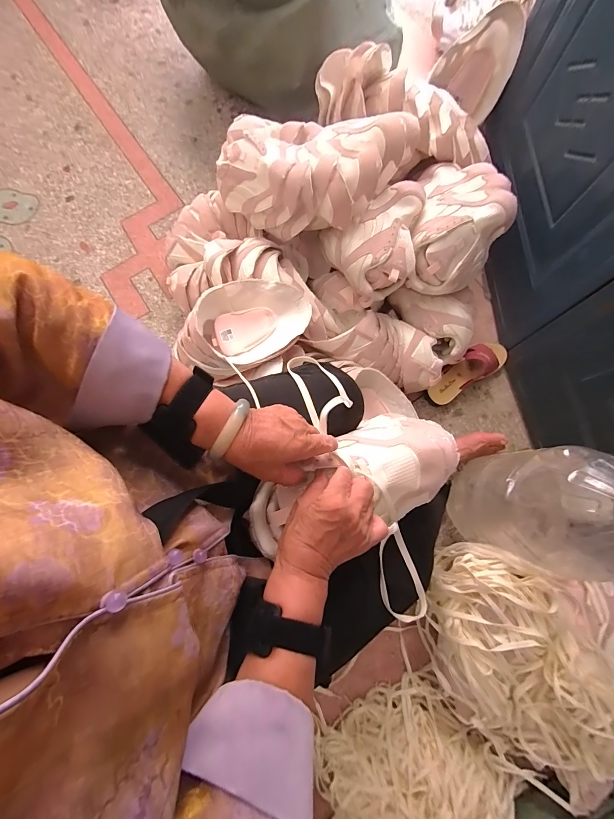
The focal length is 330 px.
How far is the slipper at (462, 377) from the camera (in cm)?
80.5
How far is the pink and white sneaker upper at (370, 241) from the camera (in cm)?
68.2
